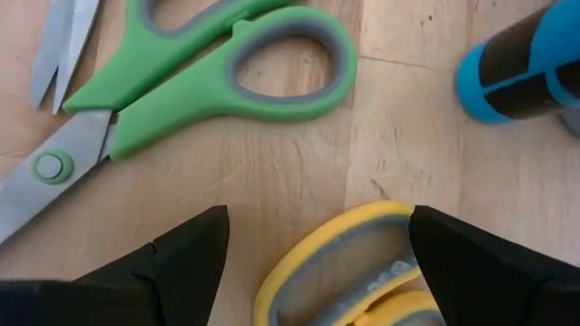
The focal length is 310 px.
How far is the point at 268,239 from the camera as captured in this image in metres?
0.113

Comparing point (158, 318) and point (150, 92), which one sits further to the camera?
point (150, 92)

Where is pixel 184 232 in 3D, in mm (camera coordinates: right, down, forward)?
(-28, 19, 82)

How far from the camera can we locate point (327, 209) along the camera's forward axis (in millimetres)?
116

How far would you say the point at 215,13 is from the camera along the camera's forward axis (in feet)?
0.346

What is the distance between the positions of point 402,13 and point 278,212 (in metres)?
0.092

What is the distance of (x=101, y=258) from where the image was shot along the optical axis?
0.346ft

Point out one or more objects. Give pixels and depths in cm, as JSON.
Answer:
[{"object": "blue pot", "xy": [519, 68], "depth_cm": 9.5}, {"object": "yellow scissors", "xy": [340, 271], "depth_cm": 11.6}]

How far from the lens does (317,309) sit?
114 mm

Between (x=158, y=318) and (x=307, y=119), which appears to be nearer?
(x=158, y=318)

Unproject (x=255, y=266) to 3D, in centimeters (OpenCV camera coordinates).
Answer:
(-1.2, 3.8, 11.3)

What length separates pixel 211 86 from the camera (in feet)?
0.337

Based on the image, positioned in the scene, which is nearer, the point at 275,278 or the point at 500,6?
the point at 275,278

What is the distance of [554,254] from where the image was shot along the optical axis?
0.129 m

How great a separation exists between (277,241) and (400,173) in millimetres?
54

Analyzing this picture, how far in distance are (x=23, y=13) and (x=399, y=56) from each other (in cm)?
13.5

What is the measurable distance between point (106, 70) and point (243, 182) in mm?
58

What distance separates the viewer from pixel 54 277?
0.104 m
